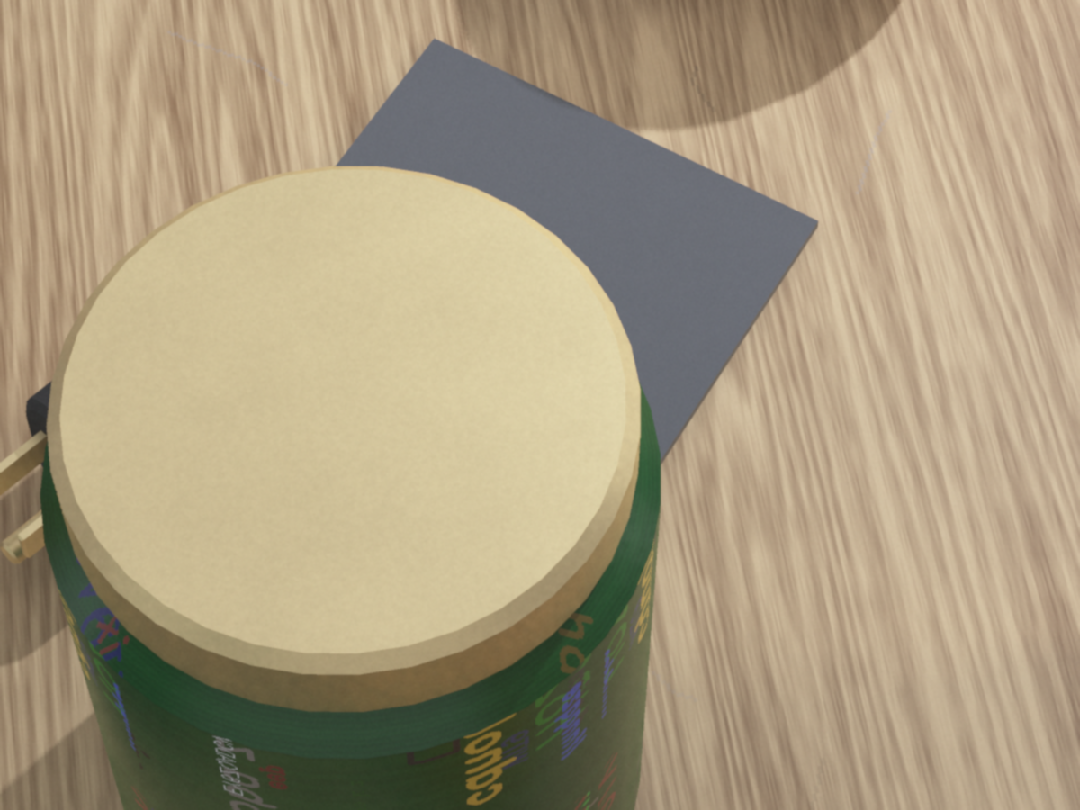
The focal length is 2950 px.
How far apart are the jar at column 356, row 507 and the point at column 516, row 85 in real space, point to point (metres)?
0.199
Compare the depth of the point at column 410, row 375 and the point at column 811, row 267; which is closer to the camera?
point at column 410, row 375
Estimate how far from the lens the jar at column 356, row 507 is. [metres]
0.383
